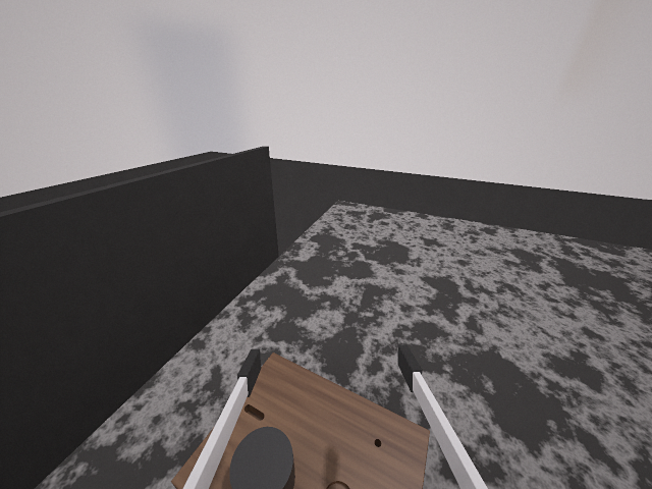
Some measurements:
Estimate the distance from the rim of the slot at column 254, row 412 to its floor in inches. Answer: 0.4
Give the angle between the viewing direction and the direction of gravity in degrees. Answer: 60
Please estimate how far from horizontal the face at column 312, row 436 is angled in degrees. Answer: 0
